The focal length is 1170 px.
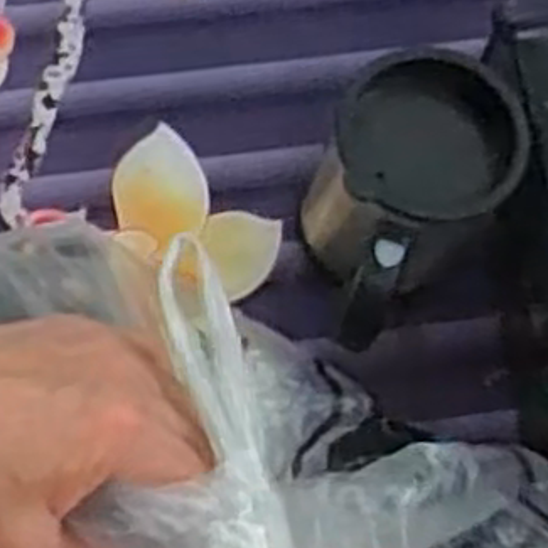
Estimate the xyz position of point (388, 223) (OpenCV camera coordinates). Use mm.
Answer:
(50, -23, 526)

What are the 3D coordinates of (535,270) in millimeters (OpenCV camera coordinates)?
(120, -2, 563)

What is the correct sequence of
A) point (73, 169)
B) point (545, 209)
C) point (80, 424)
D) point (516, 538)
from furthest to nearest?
point (73, 169) > point (545, 209) > point (516, 538) > point (80, 424)

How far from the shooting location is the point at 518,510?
18.28 inches

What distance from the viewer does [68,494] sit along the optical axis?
0.39m

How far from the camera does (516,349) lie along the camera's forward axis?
58.3cm

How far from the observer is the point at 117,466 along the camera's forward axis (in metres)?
0.39

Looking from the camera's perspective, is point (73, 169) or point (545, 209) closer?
point (545, 209)

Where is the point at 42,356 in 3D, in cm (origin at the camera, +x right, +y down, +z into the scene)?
(-7.9, 2.9, 40.0)

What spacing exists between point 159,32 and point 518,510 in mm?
344

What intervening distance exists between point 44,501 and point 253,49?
1.156 ft

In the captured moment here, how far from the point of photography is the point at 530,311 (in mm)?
570

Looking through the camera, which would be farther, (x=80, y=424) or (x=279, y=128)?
(x=279, y=128)

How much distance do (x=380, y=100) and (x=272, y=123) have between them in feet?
0.36

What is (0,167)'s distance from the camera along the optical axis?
24.54 inches

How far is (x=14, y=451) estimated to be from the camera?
37.6cm

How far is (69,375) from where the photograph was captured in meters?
0.39

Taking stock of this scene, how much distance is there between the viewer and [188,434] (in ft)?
1.33

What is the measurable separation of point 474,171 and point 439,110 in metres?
0.03

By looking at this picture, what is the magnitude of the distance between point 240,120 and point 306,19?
76 mm

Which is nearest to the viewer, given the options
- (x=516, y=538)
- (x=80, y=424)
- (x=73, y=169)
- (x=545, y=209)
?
(x=80, y=424)

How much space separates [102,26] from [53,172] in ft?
0.32
